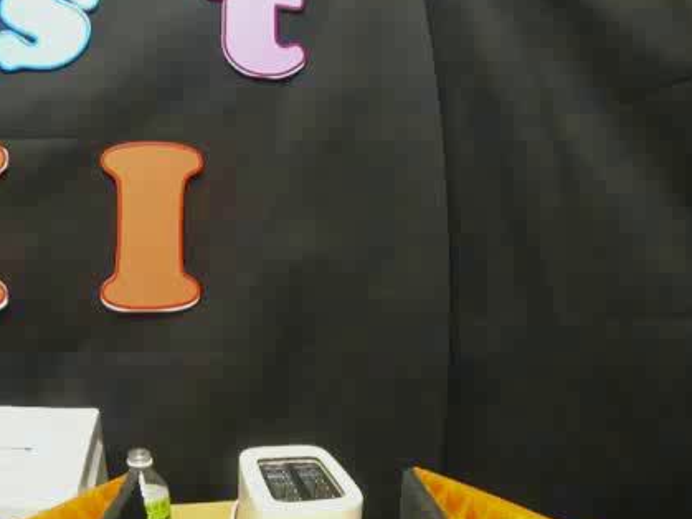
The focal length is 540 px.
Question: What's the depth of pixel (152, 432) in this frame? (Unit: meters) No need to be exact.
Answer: 0.82

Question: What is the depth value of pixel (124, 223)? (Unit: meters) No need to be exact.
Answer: 0.81

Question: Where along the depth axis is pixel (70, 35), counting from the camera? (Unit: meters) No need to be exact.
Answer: 0.76

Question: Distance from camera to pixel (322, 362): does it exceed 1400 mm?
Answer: nope

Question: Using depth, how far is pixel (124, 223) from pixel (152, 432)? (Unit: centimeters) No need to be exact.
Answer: 41

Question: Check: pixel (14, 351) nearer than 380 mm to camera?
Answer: nope

